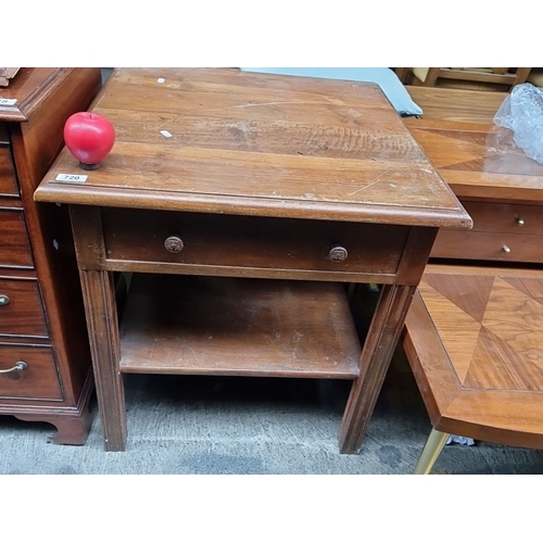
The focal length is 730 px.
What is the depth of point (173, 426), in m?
1.44
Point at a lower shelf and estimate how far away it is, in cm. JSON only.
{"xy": [238, 328], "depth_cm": 132.8}
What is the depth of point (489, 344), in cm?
122.4
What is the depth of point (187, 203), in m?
0.98
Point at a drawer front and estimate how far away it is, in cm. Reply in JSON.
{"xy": [252, 241], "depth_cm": 105.8}
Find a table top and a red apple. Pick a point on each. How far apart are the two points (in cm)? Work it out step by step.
Table top: at (256, 150), depth ≈ 110.7 cm
Red apple: at (89, 138), depth ≈ 97.6 cm
Difference across the image ≈ 22.1 cm
Depth difference = 110.7 - 97.6 = 13.1 cm
Straight-line distance = sqrt(difference across the image^2 + depth difference^2) = sqrt(22.1^2 + 13.1^2) = 25.7 cm
